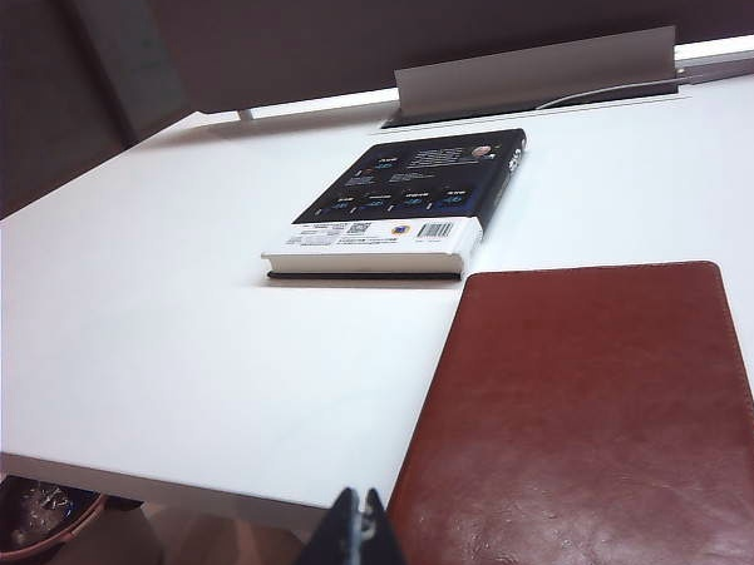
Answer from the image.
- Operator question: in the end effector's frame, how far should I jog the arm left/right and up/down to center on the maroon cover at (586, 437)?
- Right by 8.3 centimeters, down by 10.9 centimeters.
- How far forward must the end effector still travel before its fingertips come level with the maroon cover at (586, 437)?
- Around 11.0 centimeters.
